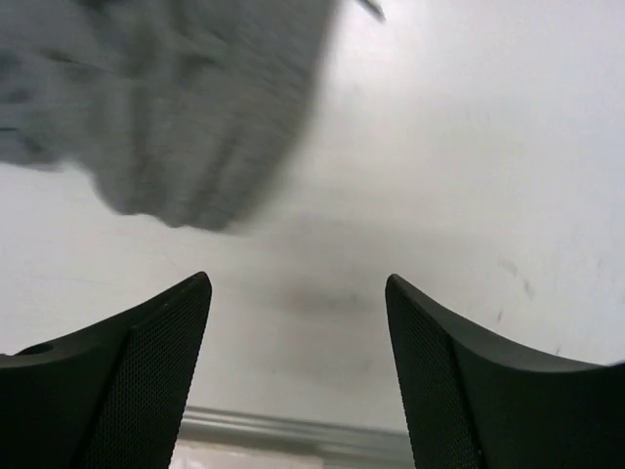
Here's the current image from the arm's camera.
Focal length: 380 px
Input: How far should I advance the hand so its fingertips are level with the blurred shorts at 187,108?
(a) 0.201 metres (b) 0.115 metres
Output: (b)
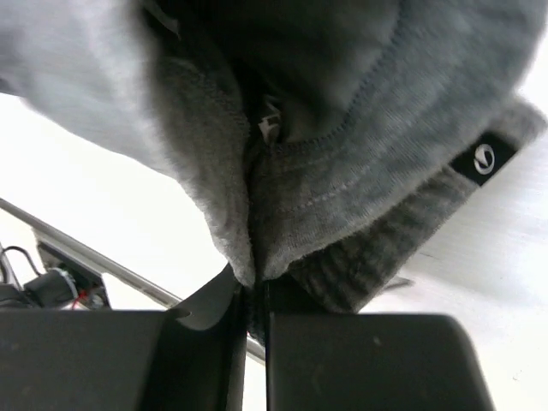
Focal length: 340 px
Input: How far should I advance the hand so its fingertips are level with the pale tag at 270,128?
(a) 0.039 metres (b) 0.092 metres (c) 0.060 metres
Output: (c)
